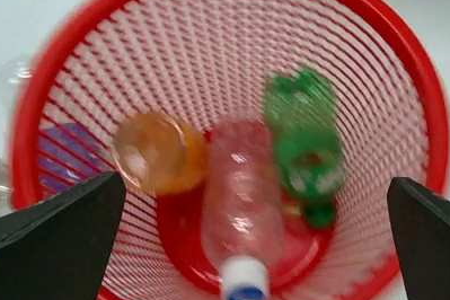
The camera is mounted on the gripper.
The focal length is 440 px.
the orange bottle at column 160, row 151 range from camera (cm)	33.7
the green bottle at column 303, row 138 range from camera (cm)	36.6
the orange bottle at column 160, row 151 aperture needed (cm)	7.5
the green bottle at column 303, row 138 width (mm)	58
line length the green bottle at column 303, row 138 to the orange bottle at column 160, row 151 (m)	0.115
